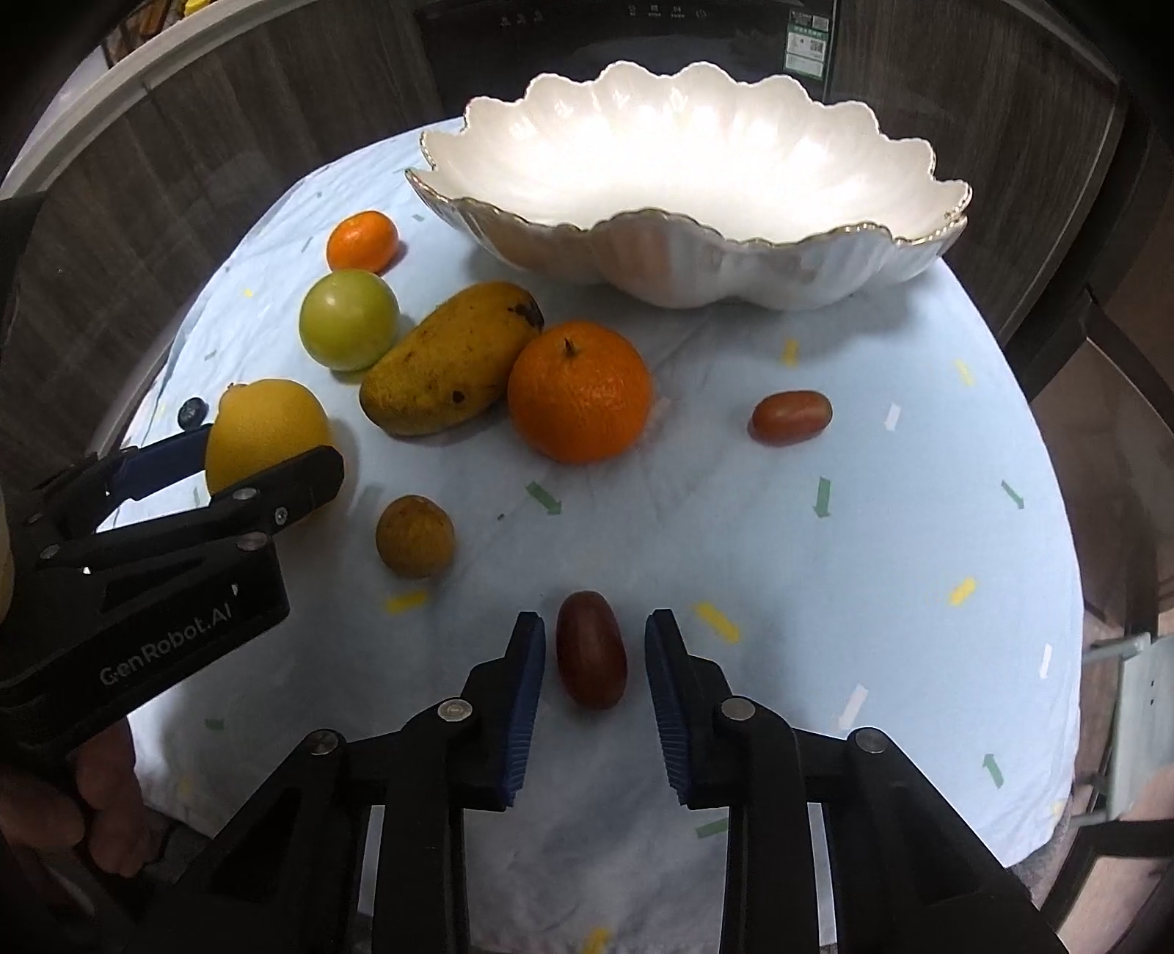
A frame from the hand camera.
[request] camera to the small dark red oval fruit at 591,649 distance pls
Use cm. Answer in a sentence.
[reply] From the lens, the small dark red oval fruit at 591,649 is about 11.2 cm away.
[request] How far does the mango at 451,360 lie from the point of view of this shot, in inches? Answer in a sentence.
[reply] The camera sees the mango at 451,360 at a depth of 5.5 in.
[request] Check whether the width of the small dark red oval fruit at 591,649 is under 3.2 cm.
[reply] Yes.
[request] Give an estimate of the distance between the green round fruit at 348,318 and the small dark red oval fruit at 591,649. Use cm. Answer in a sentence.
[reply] The distance separating the green round fruit at 348,318 and the small dark red oval fruit at 591,649 is roughly 15.9 cm.
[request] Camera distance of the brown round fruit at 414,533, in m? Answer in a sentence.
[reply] The distance from the camera to the brown round fruit at 414,533 is 0.128 m.
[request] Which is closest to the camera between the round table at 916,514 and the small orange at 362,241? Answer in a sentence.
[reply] Weighing the round table at 916,514 against the small orange at 362,241 for camera distance, the nearer is the round table.
